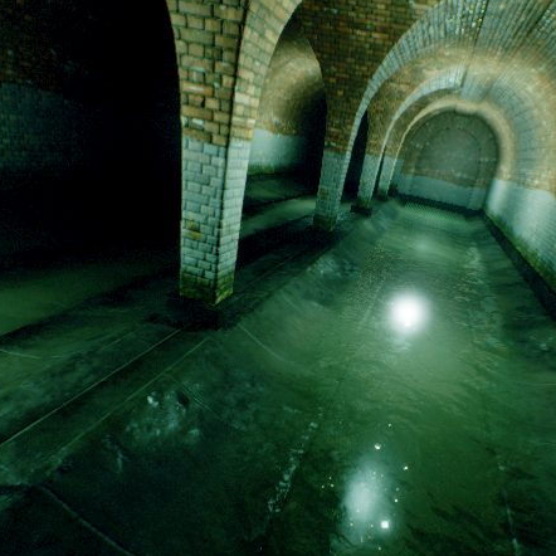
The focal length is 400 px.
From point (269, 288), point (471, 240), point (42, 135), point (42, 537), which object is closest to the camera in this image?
point (42, 537)

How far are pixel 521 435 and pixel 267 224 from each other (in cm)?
914

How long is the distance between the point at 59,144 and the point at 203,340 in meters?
6.23

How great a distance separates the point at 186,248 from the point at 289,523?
9.10ft

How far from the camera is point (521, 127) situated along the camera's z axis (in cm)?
1285

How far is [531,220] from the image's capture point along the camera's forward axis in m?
10.2

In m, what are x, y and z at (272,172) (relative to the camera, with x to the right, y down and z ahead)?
(-0.13, -4.52, 18.49)

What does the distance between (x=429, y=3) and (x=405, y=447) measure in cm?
632

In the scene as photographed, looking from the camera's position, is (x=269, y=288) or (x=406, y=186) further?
(x=406, y=186)

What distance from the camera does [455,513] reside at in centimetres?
292

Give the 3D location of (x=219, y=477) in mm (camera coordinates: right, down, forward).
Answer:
(-419, 1461, 2863)

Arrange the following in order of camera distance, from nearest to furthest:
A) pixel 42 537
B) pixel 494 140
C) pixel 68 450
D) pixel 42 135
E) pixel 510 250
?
pixel 42 537 → pixel 68 450 → pixel 42 135 → pixel 510 250 → pixel 494 140

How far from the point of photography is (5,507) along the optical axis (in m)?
2.17

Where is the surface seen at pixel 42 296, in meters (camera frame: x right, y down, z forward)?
(-3.02, 0.28, 5.64)

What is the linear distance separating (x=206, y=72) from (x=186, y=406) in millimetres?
2808

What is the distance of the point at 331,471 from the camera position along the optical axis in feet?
10.6

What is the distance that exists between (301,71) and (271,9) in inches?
519

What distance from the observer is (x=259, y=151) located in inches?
658

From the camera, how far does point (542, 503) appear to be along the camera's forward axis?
2920 mm

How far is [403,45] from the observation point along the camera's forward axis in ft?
24.0

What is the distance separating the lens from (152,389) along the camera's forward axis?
327cm

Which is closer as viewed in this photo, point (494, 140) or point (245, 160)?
point (245, 160)

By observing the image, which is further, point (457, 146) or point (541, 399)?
point (457, 146)
